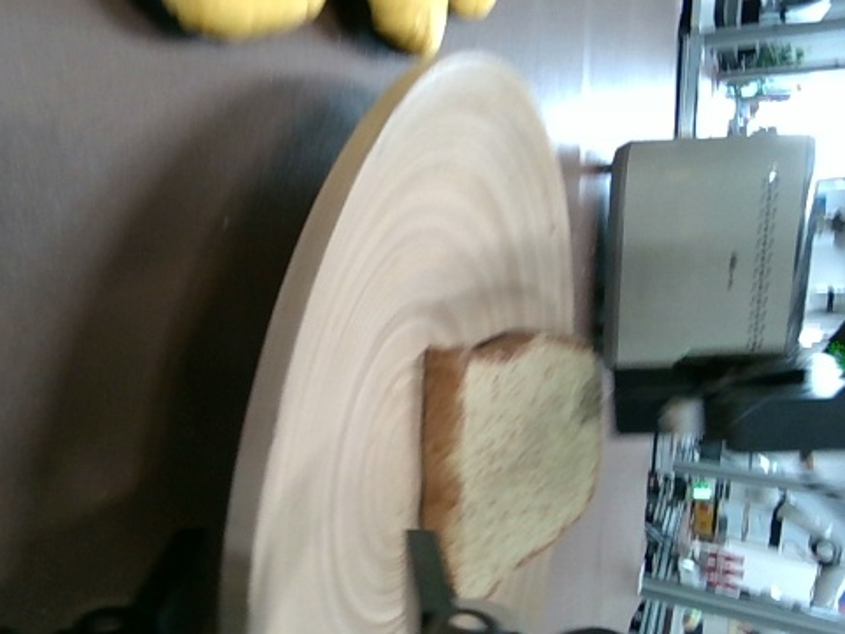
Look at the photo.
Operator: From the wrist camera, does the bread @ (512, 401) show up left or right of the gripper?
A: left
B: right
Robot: B
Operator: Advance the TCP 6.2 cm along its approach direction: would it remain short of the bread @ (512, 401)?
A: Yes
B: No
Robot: A
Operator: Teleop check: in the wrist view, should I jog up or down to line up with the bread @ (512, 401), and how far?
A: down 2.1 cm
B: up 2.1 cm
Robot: B
